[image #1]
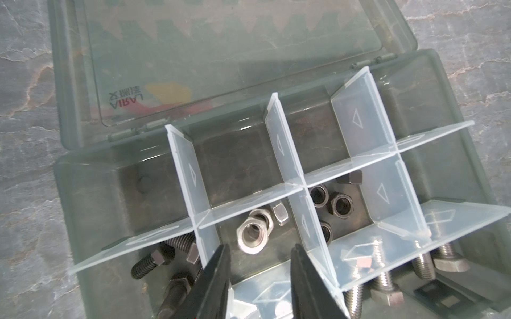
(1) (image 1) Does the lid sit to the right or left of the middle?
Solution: Left.
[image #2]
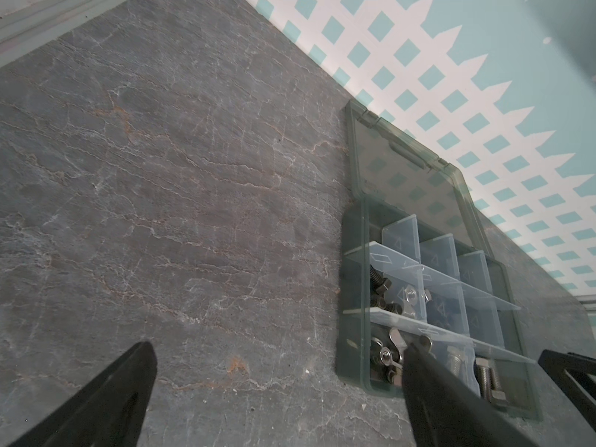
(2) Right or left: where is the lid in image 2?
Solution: Right.
